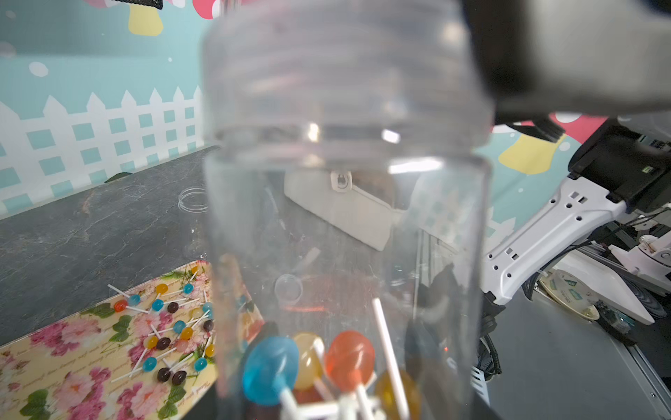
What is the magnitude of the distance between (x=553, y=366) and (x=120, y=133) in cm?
108.0

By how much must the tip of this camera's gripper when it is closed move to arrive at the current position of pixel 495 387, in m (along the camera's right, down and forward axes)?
(0.287, 0.266, 0.334)

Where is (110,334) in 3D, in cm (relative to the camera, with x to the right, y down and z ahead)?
(-31.4, 16.8, 32.2)

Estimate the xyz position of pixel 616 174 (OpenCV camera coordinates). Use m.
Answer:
(0.329, -0.031, 0.277)

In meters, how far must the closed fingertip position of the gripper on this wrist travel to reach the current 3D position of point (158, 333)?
0.378

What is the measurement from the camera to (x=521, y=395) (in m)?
0.434

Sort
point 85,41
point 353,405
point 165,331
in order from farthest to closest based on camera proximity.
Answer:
1. point 85,41
2. point 165,331
3. point 353,405

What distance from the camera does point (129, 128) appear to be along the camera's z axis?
0.556m

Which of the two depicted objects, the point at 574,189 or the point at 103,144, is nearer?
the point at 574,189

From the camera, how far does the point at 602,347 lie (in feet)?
1.947

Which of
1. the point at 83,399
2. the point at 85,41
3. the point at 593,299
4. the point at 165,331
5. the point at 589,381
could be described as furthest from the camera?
the point at 593,299

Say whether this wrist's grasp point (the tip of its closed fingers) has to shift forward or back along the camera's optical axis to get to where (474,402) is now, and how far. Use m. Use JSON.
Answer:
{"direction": "back", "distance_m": 0.036}

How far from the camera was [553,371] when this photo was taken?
0.494 m

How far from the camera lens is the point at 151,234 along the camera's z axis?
47.1 cm

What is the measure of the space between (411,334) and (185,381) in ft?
0.979

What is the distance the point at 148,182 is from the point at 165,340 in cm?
41.6

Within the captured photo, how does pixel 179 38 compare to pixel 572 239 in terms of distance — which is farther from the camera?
pixel 179 38

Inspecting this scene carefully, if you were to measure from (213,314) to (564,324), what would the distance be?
2.786 feet

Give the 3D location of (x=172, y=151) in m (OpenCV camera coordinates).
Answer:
(-0.488, -0.141, 0.684)

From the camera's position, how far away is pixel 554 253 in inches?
12.76

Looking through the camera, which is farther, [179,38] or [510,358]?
[179,38]

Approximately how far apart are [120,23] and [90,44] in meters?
0.071

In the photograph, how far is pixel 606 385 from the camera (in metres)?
0.504

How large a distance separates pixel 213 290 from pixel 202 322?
0.156 feet

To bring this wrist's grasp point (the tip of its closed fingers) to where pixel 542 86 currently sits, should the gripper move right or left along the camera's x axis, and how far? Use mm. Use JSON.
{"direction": "right", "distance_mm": 82}

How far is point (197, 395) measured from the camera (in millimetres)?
298

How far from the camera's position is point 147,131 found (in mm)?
597
